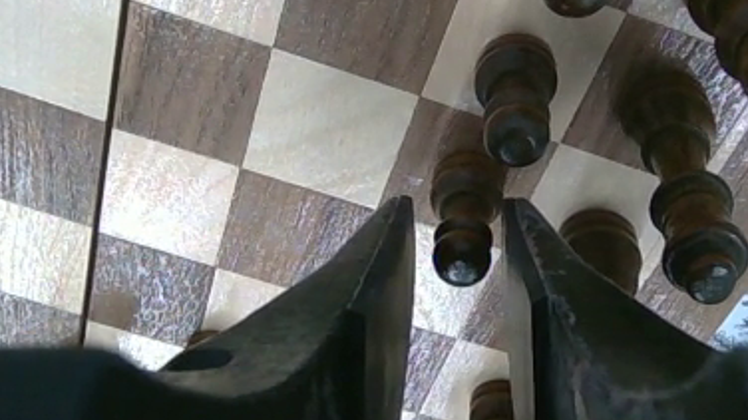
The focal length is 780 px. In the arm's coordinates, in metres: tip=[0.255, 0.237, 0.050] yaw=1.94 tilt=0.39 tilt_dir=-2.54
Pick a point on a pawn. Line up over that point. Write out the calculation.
Pawn: pixel (464, 249)
Where the gripper would land: (452, 221)
Error right in the picture: about 0.003 m
Error up in the picture: about 0.000 m
Picture right, in the arm's axes = (cos(yaw), sin(yaw)) = (cos(1.94), sin(1.94)) = (-0.361, 0.933)
Picture up, in the arm's axes = (-sin(yaw), cos(yaw)) = (-0.933, -0.361)
Move = error right * picture right + error up * picture up = 0.003 * (-0.361, 0.933) + 0.000 * (-0.933, -0.361) = (-0.001, 0.003) m
Goal = tip + move = (0.255, 0.237) + (-0.001, 0.003) = (0.254, 0.240) m
Distance to move = sqrt((-0.001)^2 + 0.003^2) = 0.003 m
Lined up before the move (within 0.02 m)? 0.003 < 0.02, so yes
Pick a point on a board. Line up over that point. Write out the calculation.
Board: pixel (58, 32)
Where the gripper would land: (452, 221)
Error right in the picture: about -0.078 m
Error up in the picture: about 0.031 m
Picture right, in the arm's axes = (cos(yaw), sin(yaw)) = (cos(1.94), sin(1.94)) = (-0.361, 0.933)
Picture up, in the arm's axes = (-sin(yaw), cos(yaw)) = (-0.933, -0.361)
Move = error right * picture right + error up * picture up = -0.078 * (-0.361, 0.933) + 0.031 * (-0.933, -0.361) = (-0.001, -0.084) m
Goal = tip + move = (0.255, 0.237) + (-0.001, -0.084) = (0.254, 0.153) m
Distance to move = sqrt((-0.001)^2 + (-0.084)^2) = 0.084 m
Lined up before the move (within 0.02 m)? 0.084 >= 0.02, so no
